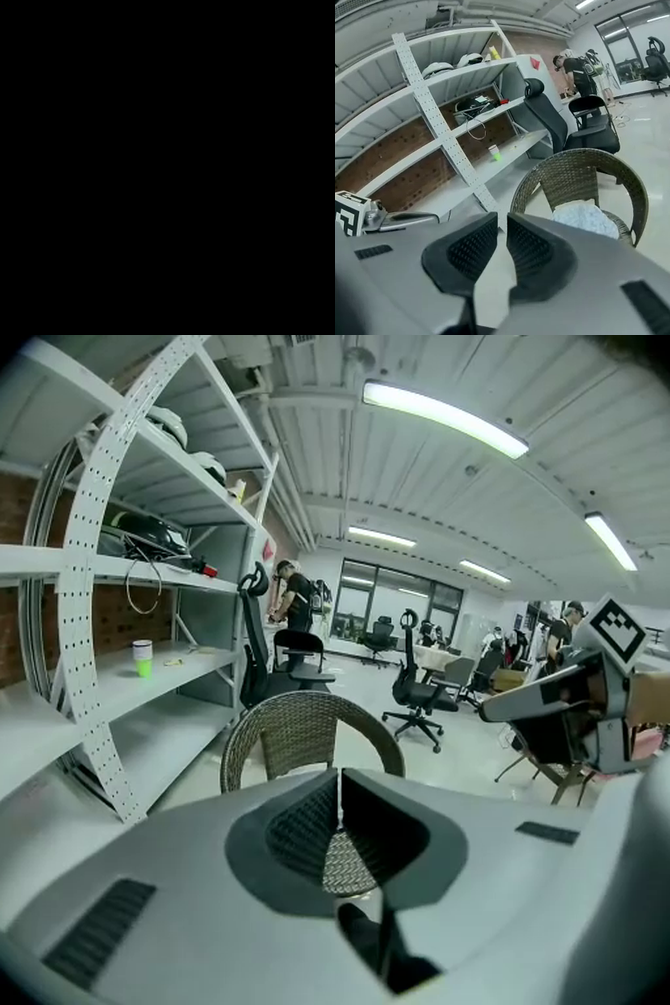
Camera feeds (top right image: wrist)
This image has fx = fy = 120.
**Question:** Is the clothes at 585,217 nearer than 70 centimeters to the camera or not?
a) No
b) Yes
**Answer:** b) Yes

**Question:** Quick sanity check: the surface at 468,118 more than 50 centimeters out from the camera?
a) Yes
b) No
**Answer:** a) Yes

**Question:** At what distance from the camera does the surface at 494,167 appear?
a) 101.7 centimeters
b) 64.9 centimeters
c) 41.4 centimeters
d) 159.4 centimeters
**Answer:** a) 101.7 centimeters

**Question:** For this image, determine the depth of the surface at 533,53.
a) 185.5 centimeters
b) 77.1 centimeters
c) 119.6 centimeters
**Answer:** a) 185.5 centimeters

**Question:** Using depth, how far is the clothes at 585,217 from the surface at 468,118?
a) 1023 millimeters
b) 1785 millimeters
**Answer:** a) 1023 millimeters

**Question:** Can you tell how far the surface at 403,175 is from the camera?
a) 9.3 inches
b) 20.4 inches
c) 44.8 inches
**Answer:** c) 44.8 inches

